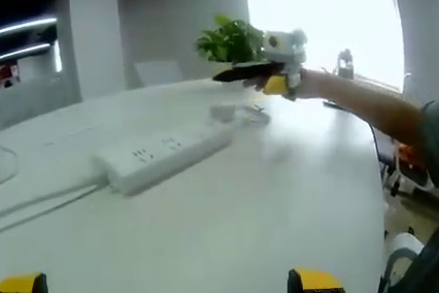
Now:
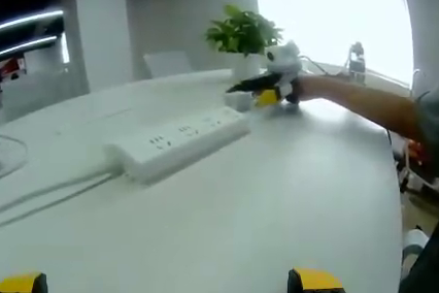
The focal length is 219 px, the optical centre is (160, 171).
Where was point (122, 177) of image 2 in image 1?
[107, 189]
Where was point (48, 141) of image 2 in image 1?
[39, 152]
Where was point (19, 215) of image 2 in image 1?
[11, 223]
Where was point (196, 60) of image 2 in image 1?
[187, 69]
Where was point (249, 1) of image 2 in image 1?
[240, 10]
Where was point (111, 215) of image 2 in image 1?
[97, 224]
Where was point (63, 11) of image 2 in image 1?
[56, 19]
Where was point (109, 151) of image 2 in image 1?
[95, 162]
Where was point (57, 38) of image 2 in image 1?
[50, 46]
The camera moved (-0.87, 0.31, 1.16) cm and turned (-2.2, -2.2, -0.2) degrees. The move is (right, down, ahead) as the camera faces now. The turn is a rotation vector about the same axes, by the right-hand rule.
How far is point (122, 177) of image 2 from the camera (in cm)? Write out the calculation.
Match in image 1: (107, 189)
Lens distortion: small
With the camera's turn undone = (107, 189) rotated by (2.2, 2.2, 0.2) degrees = (116, 180)
Shift in x = 116 - 122 = -6 px, too small to triangulate
Depth ~ 24.3 cm
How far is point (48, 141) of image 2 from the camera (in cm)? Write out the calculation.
Match in image 1: (39, 152)
Lens distortion: too large to triangulate
Depth ~ 38.3 cm
